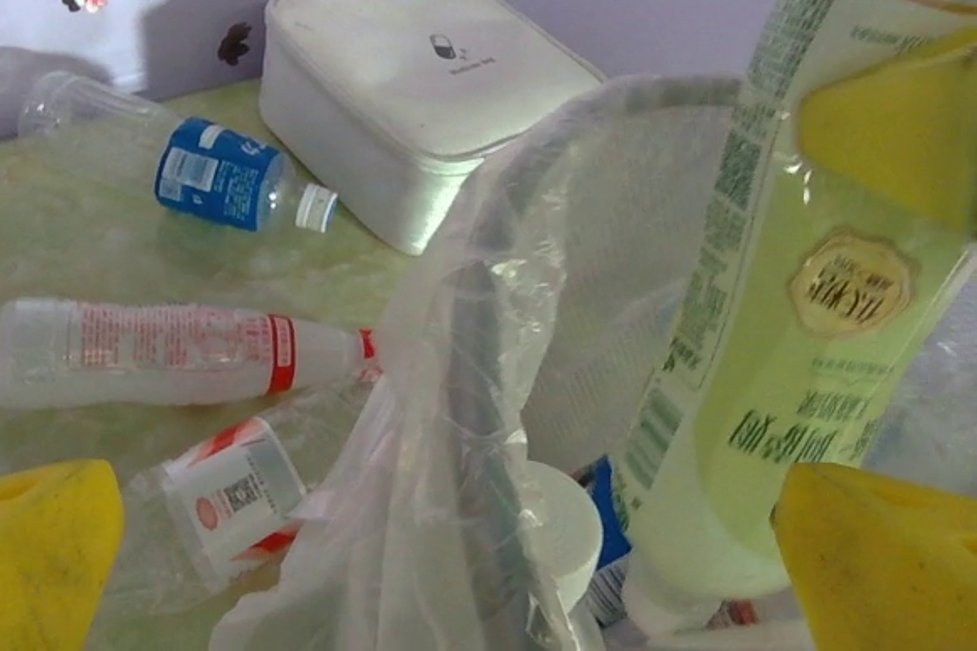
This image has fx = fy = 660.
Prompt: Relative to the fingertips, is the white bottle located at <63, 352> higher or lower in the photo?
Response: Higher.

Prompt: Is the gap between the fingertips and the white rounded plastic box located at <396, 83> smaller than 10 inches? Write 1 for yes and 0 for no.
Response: 0

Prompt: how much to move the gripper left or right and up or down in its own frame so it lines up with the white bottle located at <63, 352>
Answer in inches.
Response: Left: 7.3 inches, down: 4.9 inches.

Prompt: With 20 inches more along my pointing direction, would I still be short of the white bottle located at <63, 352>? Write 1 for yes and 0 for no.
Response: 0

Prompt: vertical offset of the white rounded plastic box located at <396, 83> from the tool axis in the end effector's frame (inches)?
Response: Down: 2.4 inches.

